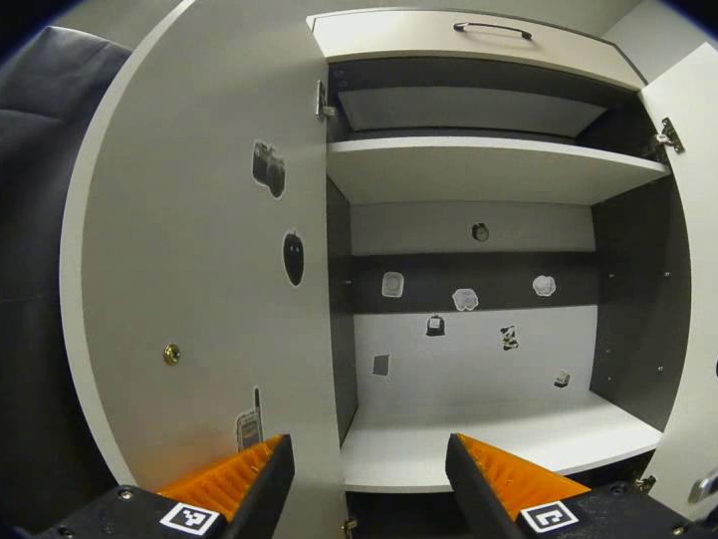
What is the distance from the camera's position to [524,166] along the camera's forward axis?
0.373 meters

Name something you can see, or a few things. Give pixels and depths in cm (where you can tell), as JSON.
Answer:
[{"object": "shoe cabinet", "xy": [475, 170], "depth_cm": 40.7}, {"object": "handle", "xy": [492, 29]}]

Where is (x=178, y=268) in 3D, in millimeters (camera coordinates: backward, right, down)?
(-109, -69, -2)

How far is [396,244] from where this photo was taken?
1.873 feet

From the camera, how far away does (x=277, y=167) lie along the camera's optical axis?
205 millimetres

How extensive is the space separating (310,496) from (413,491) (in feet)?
0.531

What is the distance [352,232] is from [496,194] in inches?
10.73

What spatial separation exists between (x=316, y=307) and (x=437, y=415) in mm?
375

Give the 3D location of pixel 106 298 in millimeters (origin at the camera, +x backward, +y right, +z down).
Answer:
(-73, -76, 7)

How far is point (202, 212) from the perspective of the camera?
12.5 cm

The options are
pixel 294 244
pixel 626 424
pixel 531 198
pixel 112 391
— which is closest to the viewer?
pixel 112 391

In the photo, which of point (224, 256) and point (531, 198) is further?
point (531, 198)

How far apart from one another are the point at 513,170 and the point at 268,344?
1.328 ft

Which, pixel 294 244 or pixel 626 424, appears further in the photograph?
pixel 626 424

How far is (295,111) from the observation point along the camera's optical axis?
0.781 ft

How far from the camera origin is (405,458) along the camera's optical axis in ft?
1.158

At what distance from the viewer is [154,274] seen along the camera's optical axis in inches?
3.78

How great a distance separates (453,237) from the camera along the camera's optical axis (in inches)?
21.99
